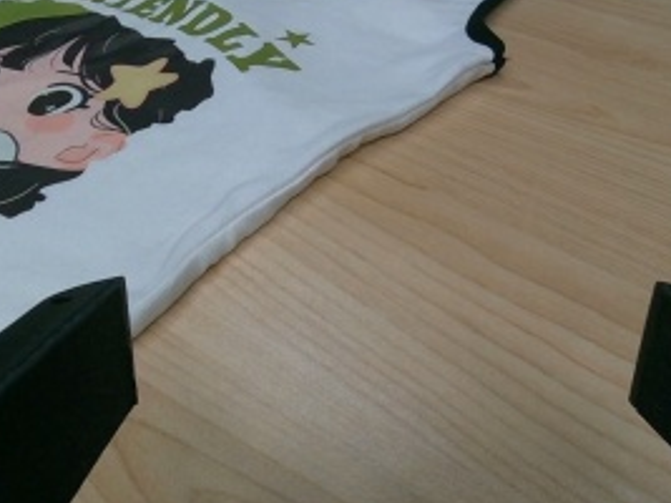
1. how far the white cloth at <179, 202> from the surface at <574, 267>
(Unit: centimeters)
13cm
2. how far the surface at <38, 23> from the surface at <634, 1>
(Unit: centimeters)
34cm
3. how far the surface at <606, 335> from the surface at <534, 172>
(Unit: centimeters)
8cm
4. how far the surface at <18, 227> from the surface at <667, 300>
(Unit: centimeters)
18cm
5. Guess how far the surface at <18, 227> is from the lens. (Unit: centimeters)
18cm
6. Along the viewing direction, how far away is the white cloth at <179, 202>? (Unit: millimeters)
189mm
